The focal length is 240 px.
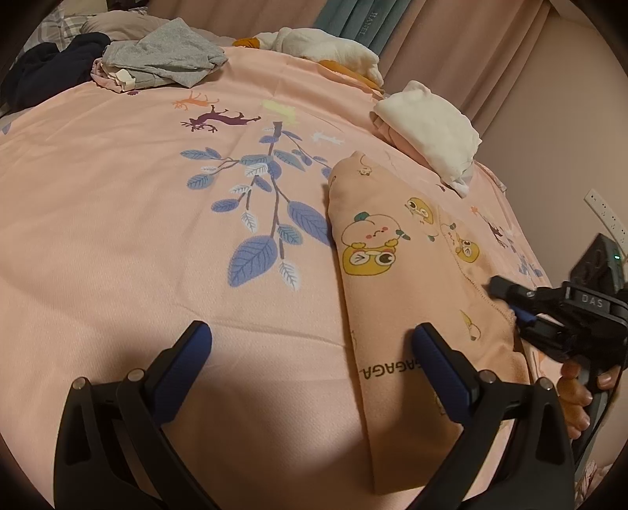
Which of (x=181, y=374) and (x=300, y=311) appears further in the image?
(x=300, y=311)

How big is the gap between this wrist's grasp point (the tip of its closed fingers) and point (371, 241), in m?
0.06

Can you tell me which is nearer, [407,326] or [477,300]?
[407,326]

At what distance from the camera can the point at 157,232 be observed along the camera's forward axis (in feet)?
0.39

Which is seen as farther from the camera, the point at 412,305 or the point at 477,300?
the point at 477,300

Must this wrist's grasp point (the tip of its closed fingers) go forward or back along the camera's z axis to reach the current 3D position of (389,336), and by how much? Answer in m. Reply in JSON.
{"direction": "back", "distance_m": 0.019}

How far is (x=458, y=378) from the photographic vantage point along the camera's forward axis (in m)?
0.07

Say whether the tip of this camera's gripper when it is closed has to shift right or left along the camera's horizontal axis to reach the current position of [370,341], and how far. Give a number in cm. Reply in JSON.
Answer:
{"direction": "right", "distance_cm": 2.8}

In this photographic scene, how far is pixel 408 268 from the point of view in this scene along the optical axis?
0.442 feet

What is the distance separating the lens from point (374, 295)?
0.419 feet

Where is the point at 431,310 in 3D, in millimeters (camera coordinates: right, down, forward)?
(64, 30, 120)

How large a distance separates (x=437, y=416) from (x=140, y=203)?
207 mm

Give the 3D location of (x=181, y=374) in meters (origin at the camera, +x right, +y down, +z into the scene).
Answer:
(-0.049, 0.043, 0.071)

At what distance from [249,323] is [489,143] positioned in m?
1.80

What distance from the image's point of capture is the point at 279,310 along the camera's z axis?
12.1 cm

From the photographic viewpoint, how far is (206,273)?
11.8 centimetres

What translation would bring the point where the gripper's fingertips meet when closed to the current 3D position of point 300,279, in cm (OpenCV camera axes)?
(-0.9, -2.2, 1.0)

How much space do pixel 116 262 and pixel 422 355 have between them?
6.22 inches

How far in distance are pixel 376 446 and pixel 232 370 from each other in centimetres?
7.6

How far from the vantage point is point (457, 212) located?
375 mm

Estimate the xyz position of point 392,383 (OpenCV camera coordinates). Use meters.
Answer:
(0.036, 0.060, 0.098)

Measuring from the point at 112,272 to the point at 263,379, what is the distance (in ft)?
0.30

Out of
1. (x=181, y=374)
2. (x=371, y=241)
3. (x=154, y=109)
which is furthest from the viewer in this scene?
(x=154, y=109)

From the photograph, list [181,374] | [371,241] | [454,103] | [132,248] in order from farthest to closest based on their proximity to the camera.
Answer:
[454,103]
[371,241]
[132,248]
[181,374]

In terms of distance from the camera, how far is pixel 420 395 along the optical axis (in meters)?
0.09

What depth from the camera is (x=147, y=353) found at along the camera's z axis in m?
0.08

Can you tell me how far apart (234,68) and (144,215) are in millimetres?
489
